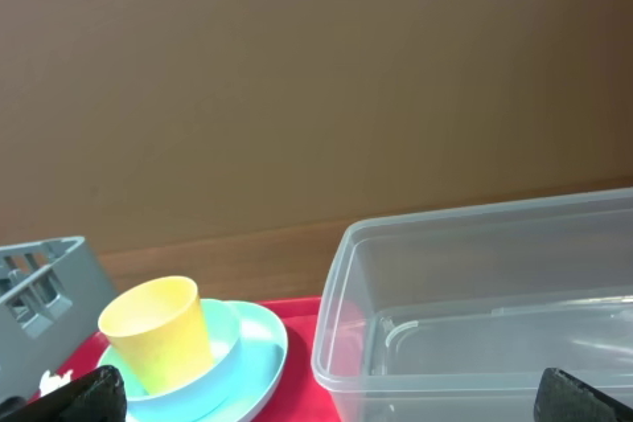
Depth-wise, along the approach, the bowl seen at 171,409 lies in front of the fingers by 149 millimetres.
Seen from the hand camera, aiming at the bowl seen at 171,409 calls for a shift down.
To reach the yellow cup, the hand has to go left.
